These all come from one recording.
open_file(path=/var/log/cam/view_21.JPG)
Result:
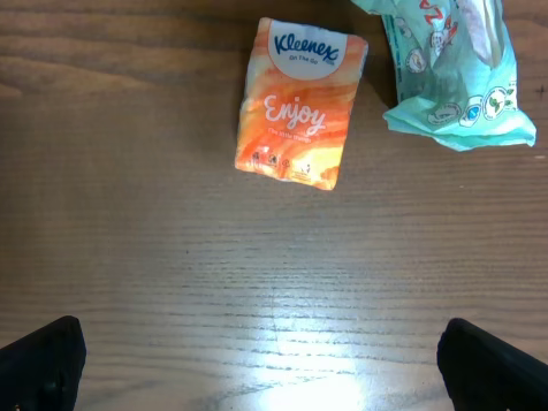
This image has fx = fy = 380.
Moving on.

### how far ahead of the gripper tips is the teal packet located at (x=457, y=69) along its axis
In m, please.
About 0.097 m, forward only.

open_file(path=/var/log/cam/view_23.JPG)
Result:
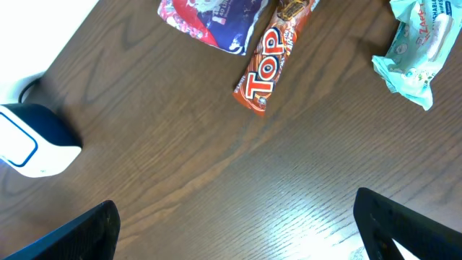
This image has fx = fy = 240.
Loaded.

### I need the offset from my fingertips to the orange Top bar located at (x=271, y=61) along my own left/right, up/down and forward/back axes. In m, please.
0.051 m right, 0.026 m up and 0.228 m forward.

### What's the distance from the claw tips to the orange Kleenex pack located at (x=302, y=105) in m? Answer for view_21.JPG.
It measures 0.116 m.

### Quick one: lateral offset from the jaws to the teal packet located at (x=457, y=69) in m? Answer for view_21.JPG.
Estimate: 0.085 m right.

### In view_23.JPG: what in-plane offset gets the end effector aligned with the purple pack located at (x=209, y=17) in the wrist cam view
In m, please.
Adjust 0.024 m left and 0.076 m up.

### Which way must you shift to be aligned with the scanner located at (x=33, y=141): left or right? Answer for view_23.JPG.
Going by the photo, left.

